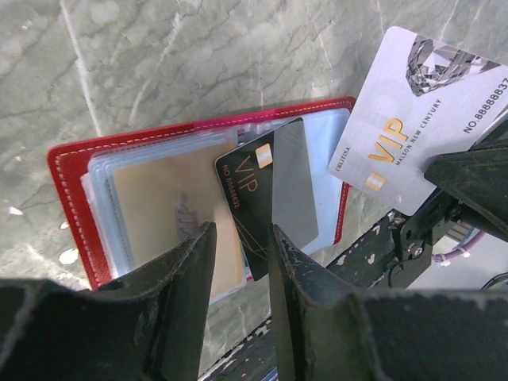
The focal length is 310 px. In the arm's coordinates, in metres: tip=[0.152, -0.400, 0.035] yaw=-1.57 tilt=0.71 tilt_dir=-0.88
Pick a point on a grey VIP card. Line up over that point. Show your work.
Grey VIP card: at (294, 205)
Spot straight below the gripper: (239, 218)
Offset right in the image ~ 0.037 m
Offset up in the image ~ -0.004 m
Image right, in the arm's axes = (cos(yaw), sin(yaw)) = (cos(-1.57), sin(-1.57)) = (0.001, -1.000)
Image up, in the arm's axes = (-sin(yaw), cos(yaw)) = (1.000, 0.001)
Move = offset right * image right + offset up * image up = 0.037 * (0.001, -1.000) + (-0.004) * (1.000, 0.001) = (-0.004, -0.037) m
Goal = tip + move = (0.152, -0.400) + (-0.004, -0.037) = (0.148, -0.437) m
Length of the move = sqrt((-0.004)**2 + (-0.037)**2) = 0.037 m
Lined up before the move (within 0.02 m)? 0.037 >= 0.02, so no
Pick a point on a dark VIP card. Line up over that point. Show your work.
Dark VIP card: at (265, 178)
Spot straight below the gripper: (239, 218)
Offset right in the image ~ 0.016 m
Offset up in the image ~ 0.019 m
Image right, in the arm's axes = (cos(yaw), sin(yaw)) = (cos(-1.57), sin(-1.57)) = (0.001, -1.000)
Image up, in the arm's axes = (-sin(yaw), cos(yaw)) = (1.000, 0.001)
Move = offset right * image right + offset up * image up = 0.016 * (0.001, -1.000) + 0.019 * (1.000, 0.001) = (0.019, -0.016) m
Goal = tip + move = (0.152, -0.400) + (0.019, -0.016) = (0.171, -0.416) m
Length of the move = sqrt(0.019**2 + (-0.016)**2) = 0.025 m
Lined up before the move (within 0.02 m)? 0.025 >= 0.02, so no
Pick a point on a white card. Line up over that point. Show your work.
White card: at (431, 97)
Spot straight below the gripper: (239, 218)
Offset right in the image ~ 0.068 m
Offset up in the image ~ 0.061 m
Image right, in the arm's axes = (cos(yaw), sin(yaw)) = (cos(-1.57), sin(-1.57)) = (0.001, -1.000)
Image up, in the arm's axes = (-sin(yaw), cos(yaw)) = (1.000, 0.001)
Move = offset right * image right + offset up * image up = 0.068 * (0.001, -1.000) + 0.061 * (1.000, 0.001) = (0.061, -0.068) m
Goal = tip + move = (0.152, -0.400) + (0.061, -0.068) = (0.213, -0.468) m
Length of the move = sqrt(0.061**2 + (-0.068)**2) = 0.091 m
Lined up before the move (within 0.02 m)? 0.091 >= 0.02, so no
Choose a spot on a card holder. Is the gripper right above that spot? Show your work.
Card holder: at (69, 159)
Spot straight below the gripper: (239, 218)
Offset right in the image ~ -0.068 m
Offset up in the image ~ 0.043 m
Image right, in the arm's axes = (cos(yaw), sin(yaw)) = (cos(-1.57), sin(-1.57)) = (0.001, -1.000)
Image up, in the arm's axes = (-sin(yaw), cos(yaw)) = (1.000, 0.001)
Move = offset right * image right + offset up * image up = -0.068 * (0.001, -1.000) + 0.043 * (1.000, 0.001) = (0.043, 0.068) m
Goal = tip + move = (0.152, -0.400) + (0.043, 0.068) = (0.195, -0.332) m
Length of the move = sqrt(0.043**2 + 0.068**2) = 0.080 m
Lined up (within 0.02 m)? 0.080 >= 0.02, so no
